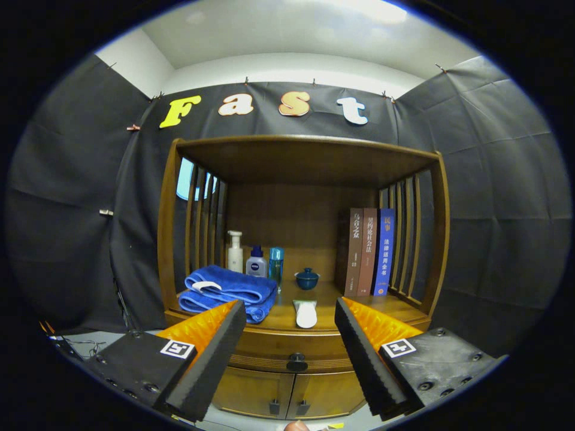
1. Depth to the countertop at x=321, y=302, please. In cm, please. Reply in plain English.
Along the camera's viewing axis, the countertop at x=321, y=302 is 42.3 cm out.
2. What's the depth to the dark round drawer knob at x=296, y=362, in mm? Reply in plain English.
The z-distance from the camera to the dark round drawer knob at x=296, y=362 is 258 mm.
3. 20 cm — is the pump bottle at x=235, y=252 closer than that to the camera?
No
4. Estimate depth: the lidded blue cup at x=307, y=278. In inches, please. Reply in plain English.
The lidded blue cup at x=307, y=278 appears at a camera distance of 20.1 in.
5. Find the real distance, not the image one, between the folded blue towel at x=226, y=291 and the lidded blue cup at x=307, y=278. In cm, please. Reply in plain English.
From the folded blue towel at x=226, y=291 to the lidded blue cup at x=307, y=278 it is 24.5 cm.
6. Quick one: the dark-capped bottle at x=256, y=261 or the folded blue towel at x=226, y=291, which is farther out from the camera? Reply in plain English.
Comparing how far the folded blue towel at x=226, y=291 and the dark-capped bottle at x=256, y=261 are from the camera, the farther is the dark-capped bottle.
